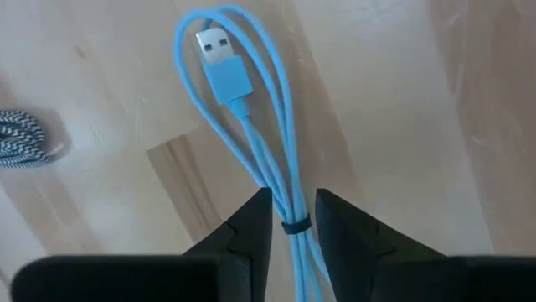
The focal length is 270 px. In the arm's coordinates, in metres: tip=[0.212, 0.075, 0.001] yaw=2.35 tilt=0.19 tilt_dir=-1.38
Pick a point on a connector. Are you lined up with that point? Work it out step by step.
Connector: pixel (224, 67)
Going straight down, the gripper lands at: (295, 190)
Offset right in the picture ≈ -0.029 m
Offset up in the picture ≈ 0.049 m
Picture right, in the arm's axes = (cos(yaw), sin(yaw)) = (cos(2.35), sin(2.35)) = (-0.703, 0.711)
Picture up, in the arm's axes = (-sin(yaw), cos(yaw)) = (-0.711, -0.703)
Move = offset right × picture right + offset up × picture up = -0.029 × (-0.703, 0.711) + 0.049 × (-0.711, -0.703) = (-0.014, -0.055) m
Target = tip + move = (0.212, 0.075) + (-0.014, -0.055) = (0.198, 0.020) m
Distance to move = √((-0.014)² + (-0.055)²) = 0.057 m
Lined up (within 0.02 m)? 0.057 ≥ 0.02, so no
